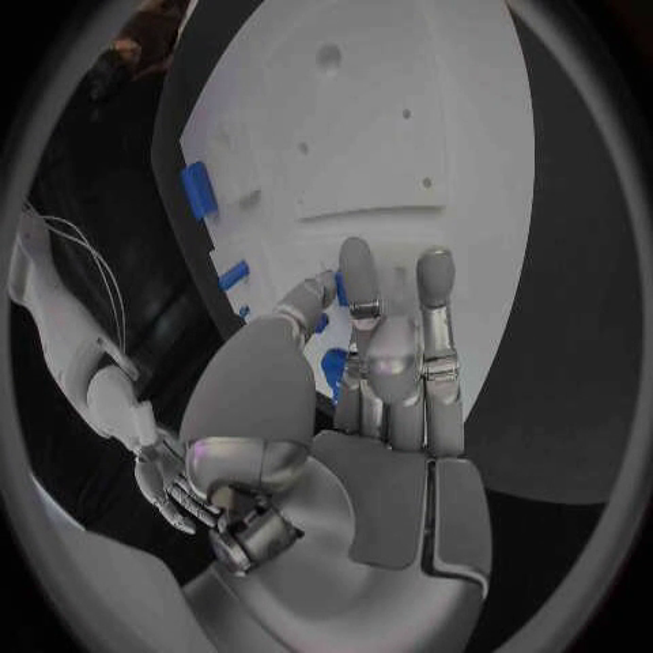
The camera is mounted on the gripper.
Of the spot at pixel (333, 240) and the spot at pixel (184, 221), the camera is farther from the spot at pixel (184, 221).
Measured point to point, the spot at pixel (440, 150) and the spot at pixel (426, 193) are 2.0 centimeters apart.
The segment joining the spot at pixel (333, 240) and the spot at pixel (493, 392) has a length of 17.1 centimeters.
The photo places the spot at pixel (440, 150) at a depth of 6.5 centimeters.
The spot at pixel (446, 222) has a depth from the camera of 8.5 centimeters.
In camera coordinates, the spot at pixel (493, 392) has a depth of 12.3 centimeters.
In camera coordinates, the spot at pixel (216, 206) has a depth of 19.8 centimeters.
